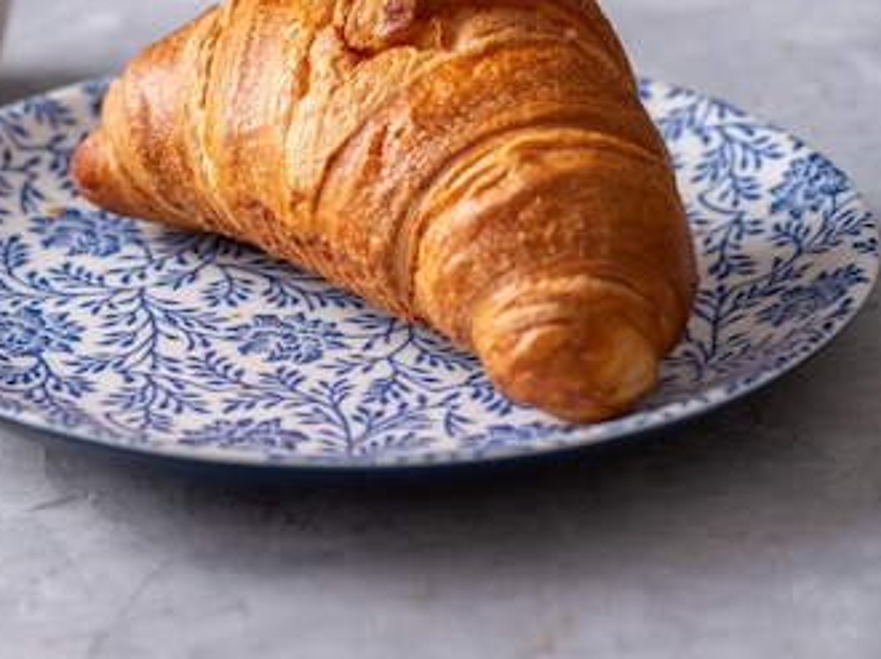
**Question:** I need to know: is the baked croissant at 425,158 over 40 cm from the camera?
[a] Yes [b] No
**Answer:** a

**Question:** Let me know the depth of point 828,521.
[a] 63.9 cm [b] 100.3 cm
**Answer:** a

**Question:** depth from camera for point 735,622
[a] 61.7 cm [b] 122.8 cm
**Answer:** a

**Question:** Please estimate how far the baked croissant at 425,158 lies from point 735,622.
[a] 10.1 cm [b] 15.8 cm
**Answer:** a

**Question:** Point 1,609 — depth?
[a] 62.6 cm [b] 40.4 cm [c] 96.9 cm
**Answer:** a

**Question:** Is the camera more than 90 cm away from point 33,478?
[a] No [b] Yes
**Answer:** a

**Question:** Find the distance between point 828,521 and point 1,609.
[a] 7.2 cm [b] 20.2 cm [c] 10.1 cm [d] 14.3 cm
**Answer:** d

